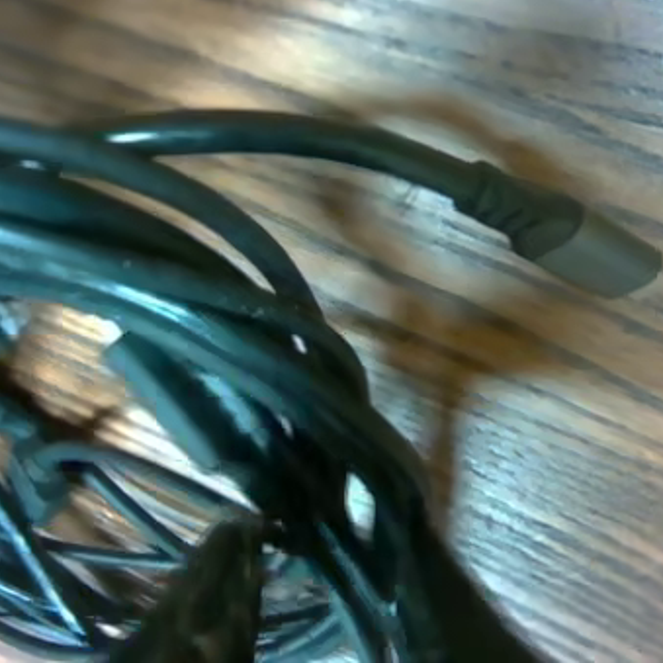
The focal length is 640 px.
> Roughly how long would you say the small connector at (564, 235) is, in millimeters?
It measures roughly 33 millimetres.
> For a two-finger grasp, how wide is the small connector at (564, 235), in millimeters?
The small connector at (564, 235): about 12 millimetres.
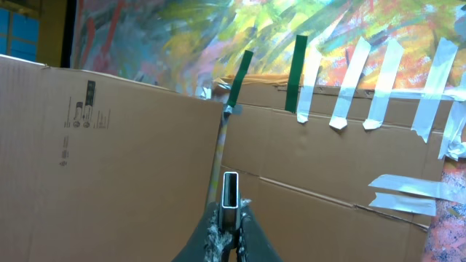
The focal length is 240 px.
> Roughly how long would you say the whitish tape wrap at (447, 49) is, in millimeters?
It measures roughly 275 millimetres.
